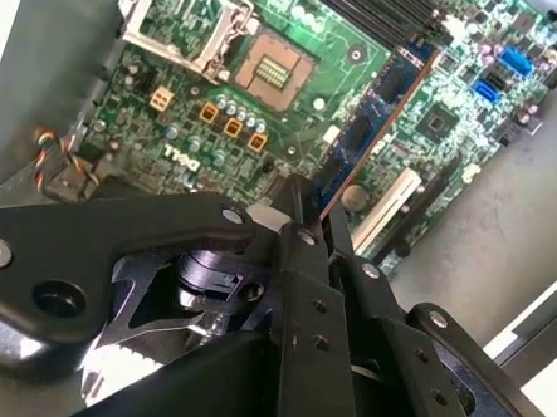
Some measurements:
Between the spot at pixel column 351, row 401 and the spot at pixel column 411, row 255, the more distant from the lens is the spot at pixel column 411, row 255.
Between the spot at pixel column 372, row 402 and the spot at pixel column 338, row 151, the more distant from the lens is the spot at pixel column 338, row 151.
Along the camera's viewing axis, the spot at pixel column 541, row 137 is 0.308 meters out.
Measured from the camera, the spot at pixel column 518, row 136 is 0.330 meters away.
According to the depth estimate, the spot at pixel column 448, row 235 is 0.347 meters from the camera.
